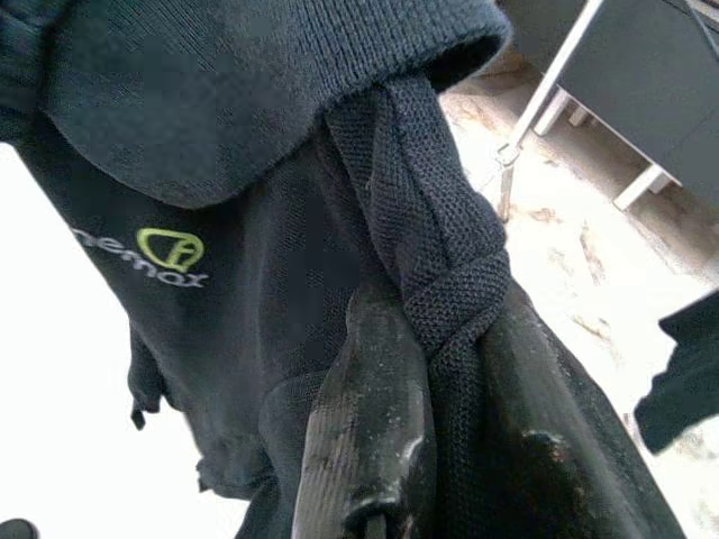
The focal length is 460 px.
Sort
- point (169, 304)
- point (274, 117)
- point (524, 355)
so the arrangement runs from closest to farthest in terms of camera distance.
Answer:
point (524, 355), point (274, 117), point (169, 304)

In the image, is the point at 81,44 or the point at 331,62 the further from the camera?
the point at 81,44

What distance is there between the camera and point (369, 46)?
70mm

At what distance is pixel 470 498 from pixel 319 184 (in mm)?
66

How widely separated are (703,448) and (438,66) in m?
1.256

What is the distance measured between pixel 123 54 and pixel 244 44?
0.137ft

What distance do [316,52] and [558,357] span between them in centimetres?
6.1

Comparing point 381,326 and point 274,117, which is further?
point 274,117

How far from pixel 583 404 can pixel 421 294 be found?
0.027 m

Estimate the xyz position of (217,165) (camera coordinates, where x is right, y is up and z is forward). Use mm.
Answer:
(-36, 25, 115)

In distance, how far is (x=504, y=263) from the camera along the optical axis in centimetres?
7.0

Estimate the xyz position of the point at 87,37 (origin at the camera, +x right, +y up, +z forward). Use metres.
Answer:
(-0.068, 0.056, 0.113)

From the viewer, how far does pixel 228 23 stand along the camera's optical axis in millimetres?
91

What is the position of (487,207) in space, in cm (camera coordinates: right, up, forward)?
(2.0, 0.9, 7.1)

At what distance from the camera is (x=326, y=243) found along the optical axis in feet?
0.359

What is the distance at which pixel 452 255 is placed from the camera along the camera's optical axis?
68mm

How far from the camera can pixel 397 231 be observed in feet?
0.237

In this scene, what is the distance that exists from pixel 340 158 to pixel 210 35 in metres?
0.042

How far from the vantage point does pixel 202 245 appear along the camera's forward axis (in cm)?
19.2

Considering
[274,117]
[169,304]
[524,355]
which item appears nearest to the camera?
[524,355]

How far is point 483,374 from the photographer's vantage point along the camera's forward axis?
6.4 cm

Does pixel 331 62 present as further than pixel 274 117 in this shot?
No

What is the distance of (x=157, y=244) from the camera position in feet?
0.651
